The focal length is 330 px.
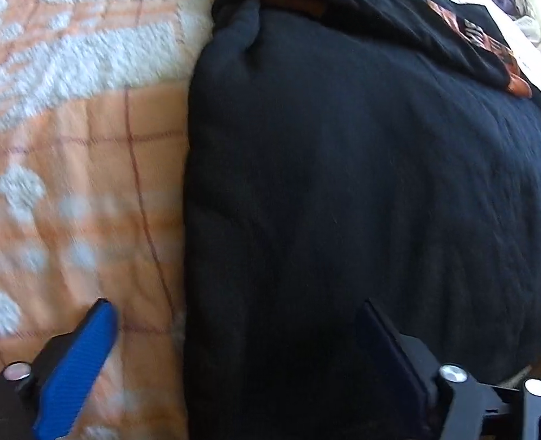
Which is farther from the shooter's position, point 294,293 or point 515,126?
point 515,126

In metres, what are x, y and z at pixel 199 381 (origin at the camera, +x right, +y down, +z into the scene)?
(-0.022, 0.053, 0.100)

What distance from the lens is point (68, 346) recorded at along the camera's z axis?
2.95 inches

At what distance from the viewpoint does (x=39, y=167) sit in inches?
4.23

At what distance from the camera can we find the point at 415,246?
142 millimetres

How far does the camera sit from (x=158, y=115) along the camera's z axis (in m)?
0.131

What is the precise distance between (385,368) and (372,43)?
196 mm

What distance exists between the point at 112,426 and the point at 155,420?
17mm

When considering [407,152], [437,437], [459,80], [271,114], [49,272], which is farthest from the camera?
[459,80]

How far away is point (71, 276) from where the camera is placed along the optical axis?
0.338ft

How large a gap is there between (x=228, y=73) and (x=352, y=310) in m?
0.106

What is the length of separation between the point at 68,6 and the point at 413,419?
0.272 m

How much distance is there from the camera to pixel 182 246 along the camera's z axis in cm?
11.8

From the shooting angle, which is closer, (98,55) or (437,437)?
(437,437)

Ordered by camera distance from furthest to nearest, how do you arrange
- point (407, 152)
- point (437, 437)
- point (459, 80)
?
point (459, 80), point (407, 152), point (437, 437)

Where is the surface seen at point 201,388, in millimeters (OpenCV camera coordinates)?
(-22, 56, 99)

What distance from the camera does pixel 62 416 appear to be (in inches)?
2.33

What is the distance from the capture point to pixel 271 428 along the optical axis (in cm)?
10.6

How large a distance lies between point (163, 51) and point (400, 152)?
5.19 inches

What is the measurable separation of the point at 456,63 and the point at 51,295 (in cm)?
31.0

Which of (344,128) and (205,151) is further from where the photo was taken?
(344,128)

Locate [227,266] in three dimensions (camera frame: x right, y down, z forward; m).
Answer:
(-0.014, 0.016, 0.110)

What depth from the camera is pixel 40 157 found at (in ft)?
0.356
